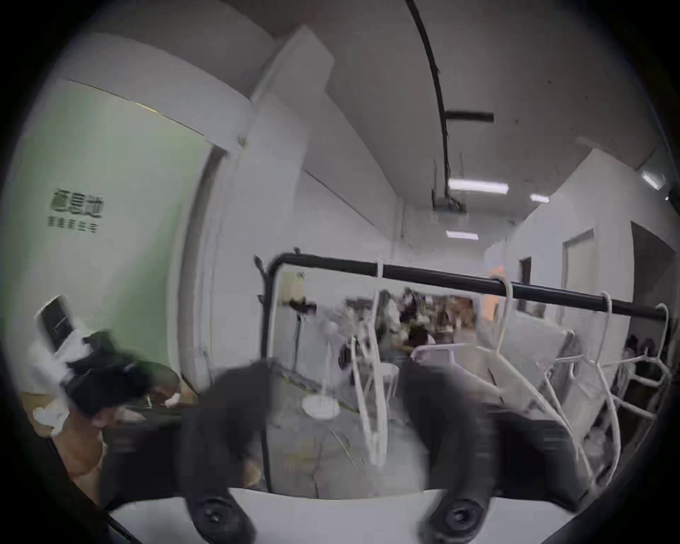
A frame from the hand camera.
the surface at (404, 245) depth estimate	8526 mm
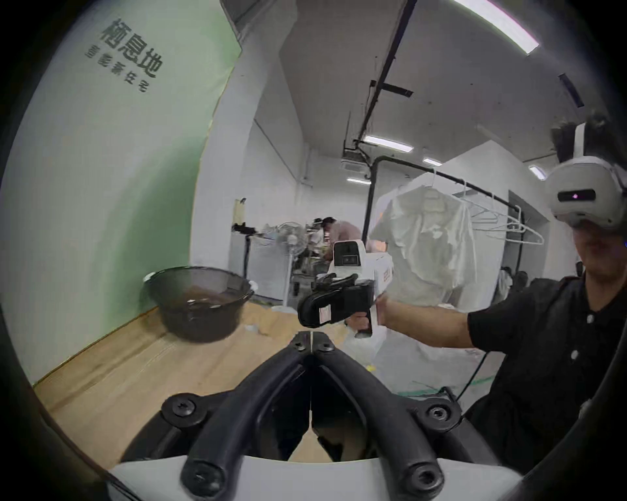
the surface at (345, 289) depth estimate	220 mm
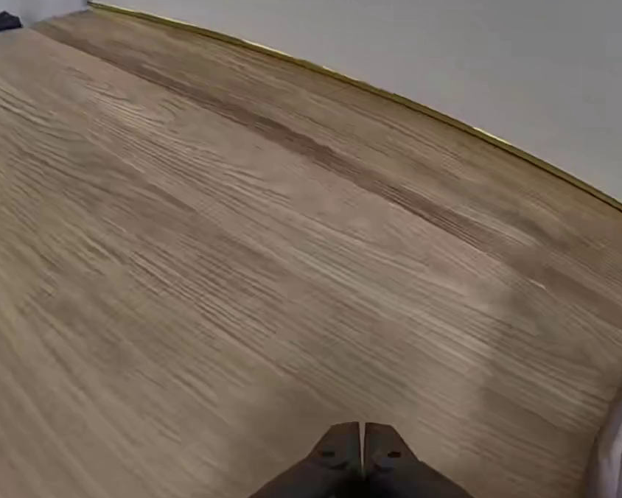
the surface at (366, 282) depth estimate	178 mm
